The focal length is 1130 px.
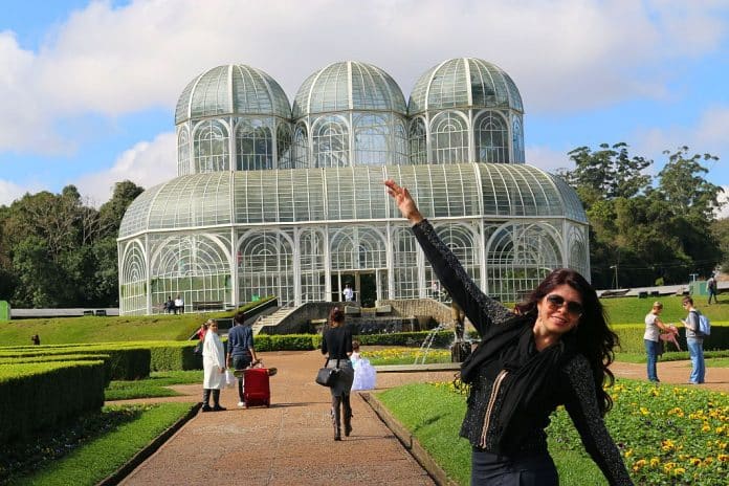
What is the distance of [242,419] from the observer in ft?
55.2

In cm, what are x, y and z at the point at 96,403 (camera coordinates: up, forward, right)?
(-244, 1720, -407)

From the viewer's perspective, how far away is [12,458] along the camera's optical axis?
12055mm

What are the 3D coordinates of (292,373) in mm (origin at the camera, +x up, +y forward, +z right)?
(-3327, 28891, -1830)

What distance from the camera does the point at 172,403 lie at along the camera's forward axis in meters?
18.8

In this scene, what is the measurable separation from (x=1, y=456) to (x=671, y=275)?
69.5 meters

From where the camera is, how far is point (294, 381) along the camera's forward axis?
1021 inches

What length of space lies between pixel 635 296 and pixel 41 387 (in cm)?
4332

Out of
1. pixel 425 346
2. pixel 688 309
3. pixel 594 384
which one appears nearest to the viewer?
pixel 594 384

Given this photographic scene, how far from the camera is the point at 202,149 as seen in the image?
193 ft

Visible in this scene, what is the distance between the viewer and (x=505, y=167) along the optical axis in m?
55.4

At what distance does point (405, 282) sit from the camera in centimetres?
5291

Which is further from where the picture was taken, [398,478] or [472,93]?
[472,93]

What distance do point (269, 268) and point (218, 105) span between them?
10859 millimetres

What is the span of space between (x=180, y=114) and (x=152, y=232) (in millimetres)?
8952

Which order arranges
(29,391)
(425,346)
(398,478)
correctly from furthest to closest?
(425,346) → (29,391) → (398,478)

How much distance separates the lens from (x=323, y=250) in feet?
174

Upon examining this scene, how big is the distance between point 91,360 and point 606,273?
198ft

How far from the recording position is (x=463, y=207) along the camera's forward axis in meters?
52.6

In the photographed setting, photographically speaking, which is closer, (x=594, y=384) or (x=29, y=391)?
(x=594, y=384)

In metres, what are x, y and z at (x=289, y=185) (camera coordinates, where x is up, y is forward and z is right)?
(2.71, 53.75, -3.55)

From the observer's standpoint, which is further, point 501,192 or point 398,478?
point 501,192

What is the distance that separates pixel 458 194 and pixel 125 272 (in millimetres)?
17087
